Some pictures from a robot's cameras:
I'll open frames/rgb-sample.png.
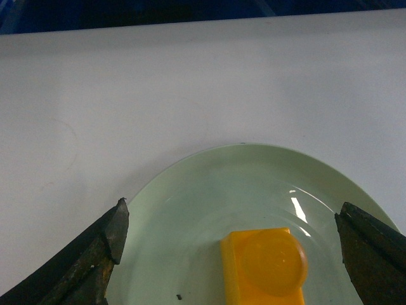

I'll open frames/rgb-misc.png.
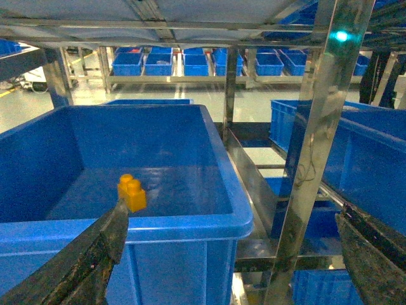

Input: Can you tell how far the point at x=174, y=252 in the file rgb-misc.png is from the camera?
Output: 22.4 cm
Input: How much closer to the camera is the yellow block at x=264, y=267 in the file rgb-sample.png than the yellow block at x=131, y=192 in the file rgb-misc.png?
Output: 39.0 cm
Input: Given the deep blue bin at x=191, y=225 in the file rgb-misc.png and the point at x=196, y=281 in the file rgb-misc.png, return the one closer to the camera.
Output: The deep blue bin at x=191, y=225 in the file rgb-misc.png
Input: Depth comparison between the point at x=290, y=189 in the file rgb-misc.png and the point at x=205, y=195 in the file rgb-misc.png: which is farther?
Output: The point at x=205, y=195 in the file rgb-misc.png
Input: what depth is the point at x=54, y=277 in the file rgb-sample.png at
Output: 6.6 cm
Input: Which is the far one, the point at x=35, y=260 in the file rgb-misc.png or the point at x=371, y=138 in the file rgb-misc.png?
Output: The point at x=371, y=138 in the file rgb-misc.png
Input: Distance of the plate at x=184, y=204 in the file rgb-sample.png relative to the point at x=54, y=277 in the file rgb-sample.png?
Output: 10.3 cm
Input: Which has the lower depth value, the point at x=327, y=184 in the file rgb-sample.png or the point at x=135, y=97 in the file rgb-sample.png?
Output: The point at x=327, y=184 in the file rgb-sample.png
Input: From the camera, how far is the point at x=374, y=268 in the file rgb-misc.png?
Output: 7.6 cm
